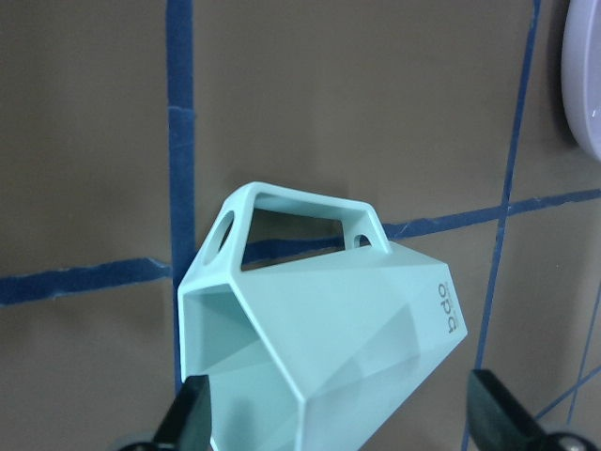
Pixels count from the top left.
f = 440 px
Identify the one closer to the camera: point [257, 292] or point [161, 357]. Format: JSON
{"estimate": "point [257, 292]"}

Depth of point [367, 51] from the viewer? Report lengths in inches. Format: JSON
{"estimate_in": 8.1}

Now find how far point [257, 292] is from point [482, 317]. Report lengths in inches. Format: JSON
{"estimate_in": 10.0}

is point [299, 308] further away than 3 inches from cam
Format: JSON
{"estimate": true}

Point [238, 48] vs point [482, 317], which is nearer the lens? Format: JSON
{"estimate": "point [238, 48]"}

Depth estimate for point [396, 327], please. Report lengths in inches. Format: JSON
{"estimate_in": 6.3}

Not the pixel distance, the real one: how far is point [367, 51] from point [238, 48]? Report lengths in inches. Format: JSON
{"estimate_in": 2.7}

